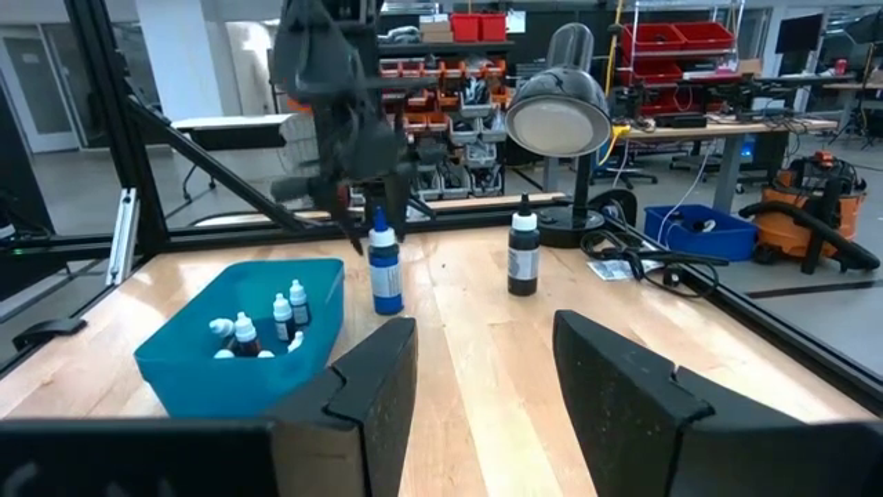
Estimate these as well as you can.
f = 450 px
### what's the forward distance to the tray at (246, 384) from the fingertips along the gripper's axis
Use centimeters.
17.5 cm

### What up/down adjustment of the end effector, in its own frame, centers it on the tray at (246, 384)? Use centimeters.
down by 15.1 cm

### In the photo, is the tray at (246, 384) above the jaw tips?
no

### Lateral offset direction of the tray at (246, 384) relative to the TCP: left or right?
left

